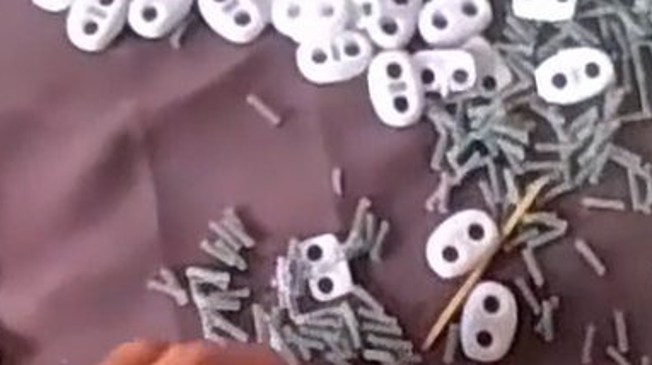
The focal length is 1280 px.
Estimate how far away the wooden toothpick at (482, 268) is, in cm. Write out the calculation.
Edge pixels: (545, 175), (423, 351)
Actual size ≈ 6.2 cm
Apparent size = sqrt((545 - 423)^2 + (351 - 175)^2) = 214 px
Distance = focal length * actual size / apparent size = 1280 * 6.2 / 214 = 37.1 cm
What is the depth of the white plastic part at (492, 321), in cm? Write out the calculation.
Edge pixels: (488, 280), (488, 363)
Actual size ≈ 2.4 cm
Apparent size = 363 - 280 = 83 px
Distance = focal length * actual size / apparent size = 1280 * 2.4 / 83 = 37.0 cm
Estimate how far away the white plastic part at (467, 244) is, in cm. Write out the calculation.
Edge pixels: (432, 271), (491, 216)
Actual size ≈ 2.3 cm
Apparent size = sqrt((491 - 432)^2 + (271 - 216)^2) = 81 px
Distance = focal length * actual size / apparent size = 1280 * 2.3 / 81 = 36.3 cm
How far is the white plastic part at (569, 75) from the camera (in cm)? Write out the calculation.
Edge pixels: (534, 75), (615, 75)
Actual size ≈ 2.4 cm
Apparent size = 615 - 534 = 81 px
Distance = focal length * actual size / apparent size = 1280 * 2.4 / 81 = 37.9 cm
